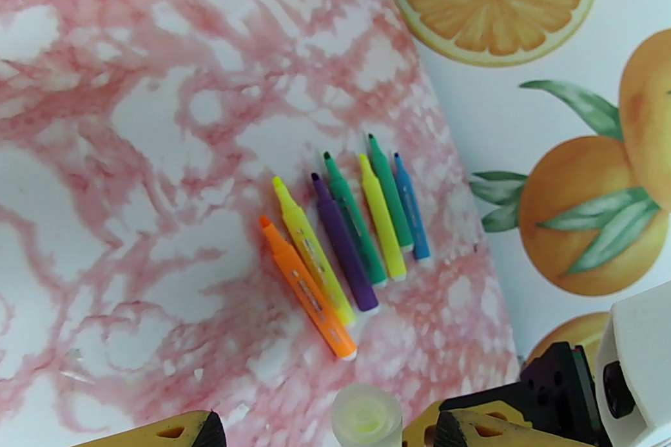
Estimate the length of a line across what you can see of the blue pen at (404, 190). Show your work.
Physical size ≈ 11.5 cm
Edge pixels: (395, 154), (423, 259)
Apparent size = sqrt((423 - 395)^2 + (259 - 154)^2) = 109 px
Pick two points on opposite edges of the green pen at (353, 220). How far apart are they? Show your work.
Physical size ≈ 12.1 cm
Edge pixels: (324, 153), (382, 285)
Apparent size = sqrt((382 - 324)^2 + (285 - 153)^2) = 144 px
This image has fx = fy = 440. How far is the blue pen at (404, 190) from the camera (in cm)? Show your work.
Depth = focal length * physical size / apparent size = 440 * 11.5 / 109 = 46.4 cm
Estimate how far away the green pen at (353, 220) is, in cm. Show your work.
Depth = focal length * physical size / apparent size = 440 * 12.1 / 144 = 37.0 cm
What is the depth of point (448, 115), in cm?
69.8
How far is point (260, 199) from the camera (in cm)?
29.7
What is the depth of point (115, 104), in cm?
22.2
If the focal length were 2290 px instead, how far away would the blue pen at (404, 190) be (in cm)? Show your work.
Depth = focal length * physical size / apparent size = 2290 * 11.5 / 109 = 241.6 cm
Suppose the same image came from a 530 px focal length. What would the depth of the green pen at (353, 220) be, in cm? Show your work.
Depth = focal length * physical size / apparent size = 530 * 12.1 / 144 = 44.5 cm
